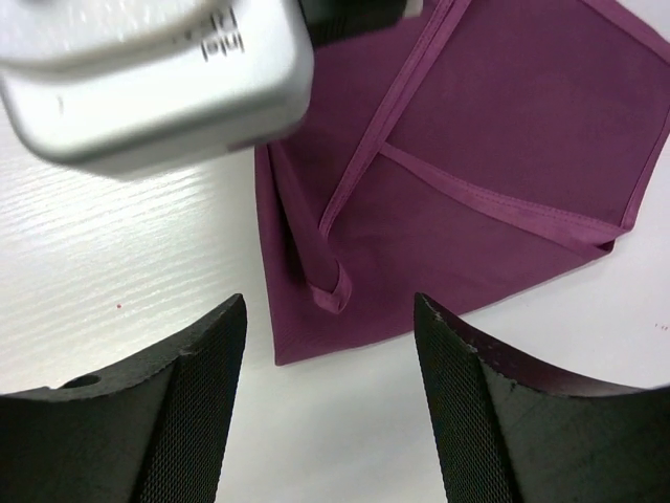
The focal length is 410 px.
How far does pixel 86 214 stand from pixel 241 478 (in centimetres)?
16.9

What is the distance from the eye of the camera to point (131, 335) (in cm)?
22.3

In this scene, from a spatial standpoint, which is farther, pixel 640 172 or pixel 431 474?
pixel 640 172

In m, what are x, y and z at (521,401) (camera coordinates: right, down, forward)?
(0.031, 0.025, 0.067)

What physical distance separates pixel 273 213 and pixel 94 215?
98 millimetres

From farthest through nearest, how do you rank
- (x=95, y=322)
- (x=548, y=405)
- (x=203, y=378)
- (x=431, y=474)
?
(x=431, y=474) > (x=95, y=322) > (x=203, y=378) > (x=548, y=405)

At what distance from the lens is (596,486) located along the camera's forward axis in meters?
0.05

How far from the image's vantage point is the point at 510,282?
259 millimetres

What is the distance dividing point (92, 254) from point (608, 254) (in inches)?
12.73

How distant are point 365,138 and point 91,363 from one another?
0.20 m

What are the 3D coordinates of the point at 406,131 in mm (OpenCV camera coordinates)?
(46, -75, 255)

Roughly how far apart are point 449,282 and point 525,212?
0.228ft

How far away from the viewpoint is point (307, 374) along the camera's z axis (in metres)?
0.24

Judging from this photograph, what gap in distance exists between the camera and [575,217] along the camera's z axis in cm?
27.0

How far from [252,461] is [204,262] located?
0.12m

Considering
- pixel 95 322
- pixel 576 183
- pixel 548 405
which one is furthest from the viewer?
pixel 576 183

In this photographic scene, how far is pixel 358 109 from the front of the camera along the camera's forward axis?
0.822 feet

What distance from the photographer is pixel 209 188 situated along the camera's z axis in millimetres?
236

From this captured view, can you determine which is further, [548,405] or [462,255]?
[462,255]

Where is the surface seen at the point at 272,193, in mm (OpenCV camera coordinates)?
(-35, -34, 236)

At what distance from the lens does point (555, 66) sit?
0.911 feet

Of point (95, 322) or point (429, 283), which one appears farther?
point (429, 283)

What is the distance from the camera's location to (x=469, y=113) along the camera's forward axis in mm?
264
